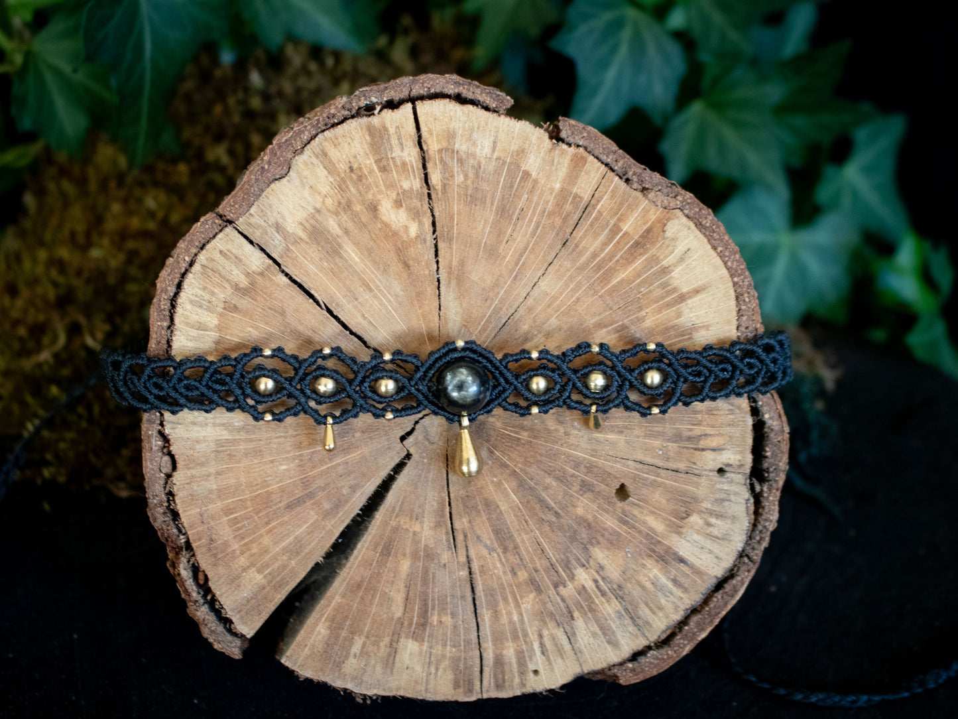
Query: More than 31 cm between the camera and the gold teardrop pendant at (467,452)?
Result: no
Query: From this vantage point, how far off is the black woven cord at (417,380) (cm)?
Result: 15.3 cm
Query: What's the depth to the wood log slice (cm)?
Result: 16.5 cm
Query: Say the depth of the black obsidian stone. [cm]
Result: 14.9 cm
Query: Find the depth of the spot at pixel (486,209). [cm]
Result: 15.8 cm
Query: distance from camera to the spot at pixel (115,607) (cm)?
Result: 19.5 cm
